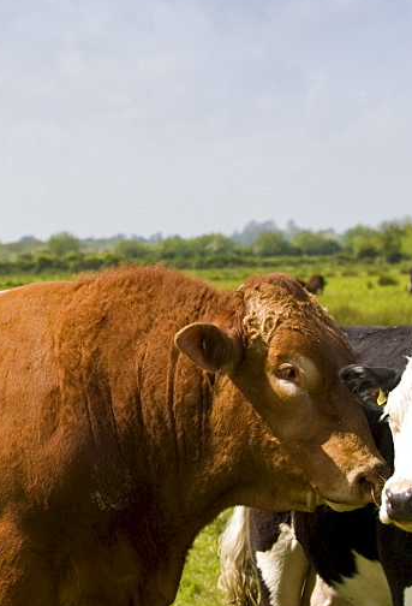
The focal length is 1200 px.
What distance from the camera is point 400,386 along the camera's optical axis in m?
5.14

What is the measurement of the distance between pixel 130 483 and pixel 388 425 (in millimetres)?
1339

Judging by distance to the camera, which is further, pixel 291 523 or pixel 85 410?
pixel 291 523

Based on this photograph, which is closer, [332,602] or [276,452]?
[276,452]

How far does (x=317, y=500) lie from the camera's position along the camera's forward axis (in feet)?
17.7

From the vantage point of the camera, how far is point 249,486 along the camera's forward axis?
5.57 meters

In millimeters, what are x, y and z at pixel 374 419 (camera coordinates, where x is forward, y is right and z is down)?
(6019, 842, 581)

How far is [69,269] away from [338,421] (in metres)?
68.3

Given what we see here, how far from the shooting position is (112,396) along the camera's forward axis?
18.4 ft

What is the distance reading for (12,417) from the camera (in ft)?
17.9

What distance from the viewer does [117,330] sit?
18.9ft

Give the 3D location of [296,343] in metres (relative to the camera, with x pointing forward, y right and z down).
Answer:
(5.37, 0.40, 0.18)

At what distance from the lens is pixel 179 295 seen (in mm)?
5831

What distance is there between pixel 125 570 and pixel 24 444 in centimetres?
81

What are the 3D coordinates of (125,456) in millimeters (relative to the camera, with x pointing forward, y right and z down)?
(5575, -374, 713)

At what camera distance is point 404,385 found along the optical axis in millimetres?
5114

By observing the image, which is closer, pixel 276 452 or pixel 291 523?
pixel 276 452

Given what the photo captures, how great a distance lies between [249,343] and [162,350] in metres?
0.45

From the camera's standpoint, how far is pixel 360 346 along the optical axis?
21.4 ft

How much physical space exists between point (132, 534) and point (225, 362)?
968 mm

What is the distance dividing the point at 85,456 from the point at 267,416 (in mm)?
844
